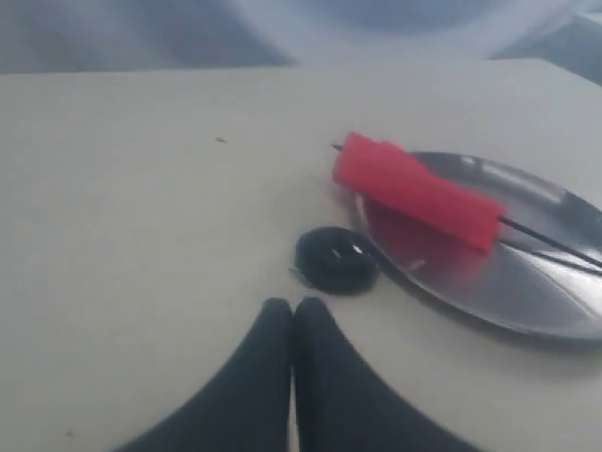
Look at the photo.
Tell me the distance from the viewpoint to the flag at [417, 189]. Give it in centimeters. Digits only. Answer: 46.7
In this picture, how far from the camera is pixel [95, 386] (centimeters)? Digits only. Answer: 31.0
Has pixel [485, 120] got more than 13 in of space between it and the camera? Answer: yes
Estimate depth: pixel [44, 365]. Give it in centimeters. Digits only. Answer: 31.6
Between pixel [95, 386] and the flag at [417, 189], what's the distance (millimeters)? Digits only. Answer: 290
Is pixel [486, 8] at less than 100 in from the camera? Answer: yes
